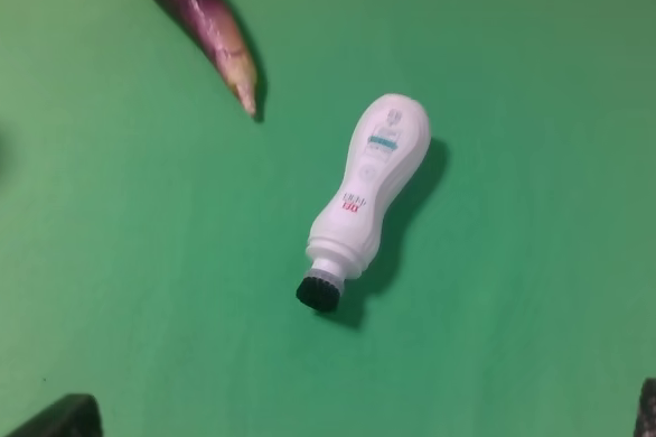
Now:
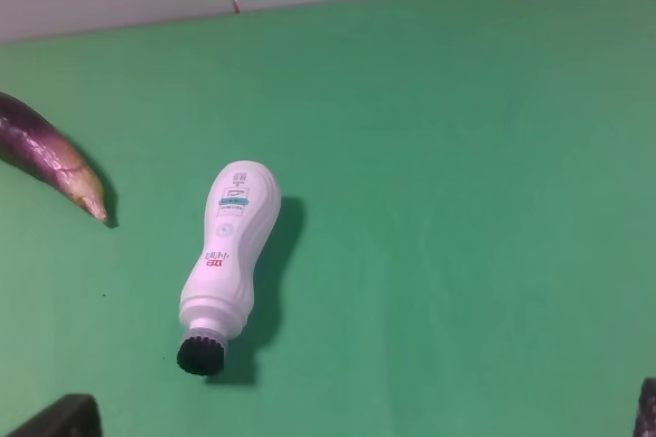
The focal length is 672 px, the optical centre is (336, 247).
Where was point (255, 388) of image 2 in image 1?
[359, 334]
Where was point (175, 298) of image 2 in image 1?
[306, 219]
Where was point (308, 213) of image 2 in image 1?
[452, 162]
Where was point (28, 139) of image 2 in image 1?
[195, 6]
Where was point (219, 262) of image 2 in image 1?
[355, 208]
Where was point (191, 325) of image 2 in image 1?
[315, 263]
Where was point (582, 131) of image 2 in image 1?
out of view
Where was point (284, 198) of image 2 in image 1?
[432, 141]
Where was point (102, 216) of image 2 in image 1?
[251, 110]
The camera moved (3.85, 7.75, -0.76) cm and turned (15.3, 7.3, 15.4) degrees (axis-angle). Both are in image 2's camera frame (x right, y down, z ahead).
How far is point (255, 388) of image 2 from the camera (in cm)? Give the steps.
Same point in image 1: (359, 334)
Lens distortion: small
With the camera's turn undone = (359, 334) rotated by (-15.3, -7.3, -15.4) degrees = (322, 528)
Parallax in y = 528 - 388 = 140 px
Pixels from centre = 528 - 247 = 281 px
Depth = (focal length × move down - pixels from centre × move ahead) / parallax = (672 × 7.75 - 281 × (-0.76)) / 140 = (5208 - (-213.56)) / 140 = 5421.56 / 140 = 38.7 cm
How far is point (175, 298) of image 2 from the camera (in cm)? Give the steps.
Same point in image 1: (306, 219)
Lens distortion: small
With the camera's turn undone = (306, 219) rotated by (-15.3, -7.3, -15.4) degrees = (236, 421)
Parallax in y = 421 - 298 = 123 px
Pixels from centre = 421 - 247 = 174 px
Depth = (focal length × move down - pixels from centre × move ahead) / parallax = (672 × 7.75 - 174 × (-0.76)) / 123 = (5208 - (-132.24)) / 123 = 5340.24 / 123 = 43.4 cm
